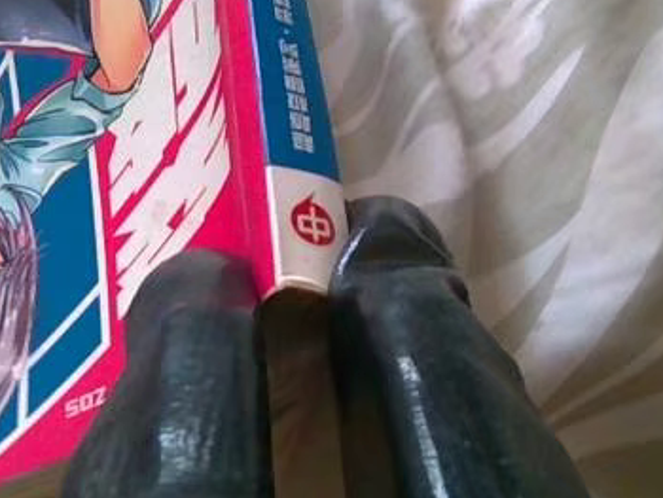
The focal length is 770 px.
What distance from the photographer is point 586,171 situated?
0.539 ft

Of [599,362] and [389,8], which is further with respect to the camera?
[389,8]

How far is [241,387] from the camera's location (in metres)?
0.07

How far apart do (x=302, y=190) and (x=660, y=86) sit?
0.11 metres

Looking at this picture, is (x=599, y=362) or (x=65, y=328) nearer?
(x=65, y=328)

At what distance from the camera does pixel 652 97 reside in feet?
0.55

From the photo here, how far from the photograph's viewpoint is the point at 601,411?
0.16 meters

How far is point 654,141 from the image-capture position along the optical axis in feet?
0.54

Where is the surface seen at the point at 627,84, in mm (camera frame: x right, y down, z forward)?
(64, -36, 169)

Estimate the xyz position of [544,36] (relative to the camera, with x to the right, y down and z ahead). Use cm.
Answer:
(4.9, -4.9, 17.7)

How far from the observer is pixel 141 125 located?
0.15 meters

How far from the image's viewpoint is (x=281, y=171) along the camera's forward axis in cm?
9.5

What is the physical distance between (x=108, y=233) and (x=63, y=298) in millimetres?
15

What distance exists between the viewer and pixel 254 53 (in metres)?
0.11

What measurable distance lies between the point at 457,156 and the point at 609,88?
36 millimetres

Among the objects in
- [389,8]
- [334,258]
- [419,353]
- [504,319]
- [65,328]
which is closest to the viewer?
[419,353]

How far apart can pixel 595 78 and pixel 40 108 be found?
0.415ft

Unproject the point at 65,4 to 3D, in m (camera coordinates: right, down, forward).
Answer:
(-0.066, -0.061, 0.183)

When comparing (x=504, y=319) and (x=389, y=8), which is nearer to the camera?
(x=504, y=319)

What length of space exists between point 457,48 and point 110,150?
8.4 cm

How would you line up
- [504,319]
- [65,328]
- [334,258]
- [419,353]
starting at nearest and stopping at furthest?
1. [419,353]
2. [334,258]
3. [65,328]
4. [504,319]

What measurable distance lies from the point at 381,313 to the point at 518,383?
0.045 feet

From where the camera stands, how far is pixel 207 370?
67mm
